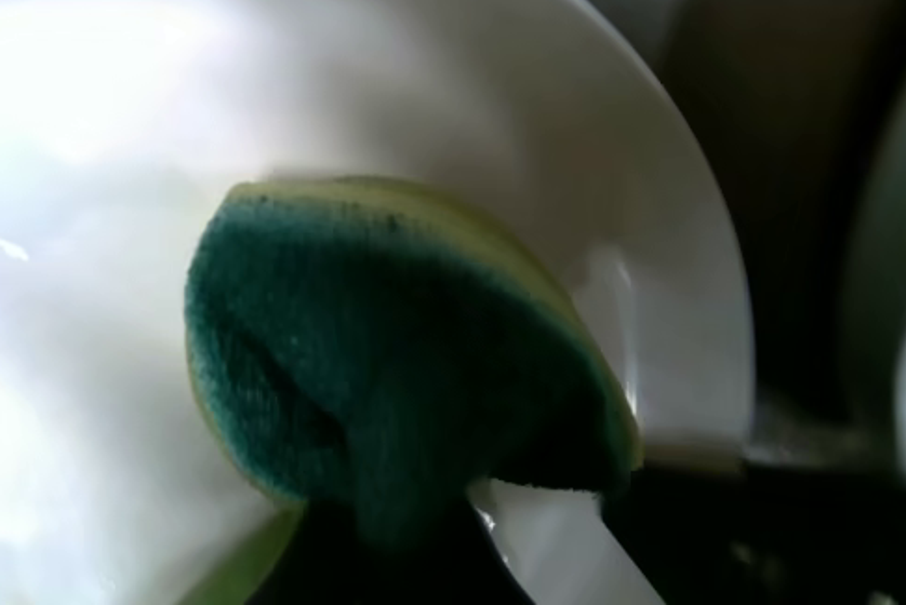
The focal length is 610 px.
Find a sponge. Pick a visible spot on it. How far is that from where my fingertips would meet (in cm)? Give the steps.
Where the fingertips would meet: at (388, 485), depth ≈ 9.5 cm
Sponge: at (393, 363), depth ≈ 8.8 cm
Forward = object depth − fingertip depth = 8.8 − 9.5 = -0.7 cm
Right of the fingertips ≈ 0.1 cm
Down from the fingertips ≈ -2.0 cm
Distance = √(forward² + right² + down²) = √((-0.7)² + 0.1² + (-2.0)²) = 2.1 cm
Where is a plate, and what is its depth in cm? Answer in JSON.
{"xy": [19, 215], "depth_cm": 8.2}
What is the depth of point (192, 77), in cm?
8.3
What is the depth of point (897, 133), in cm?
13.8
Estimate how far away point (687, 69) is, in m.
0.11
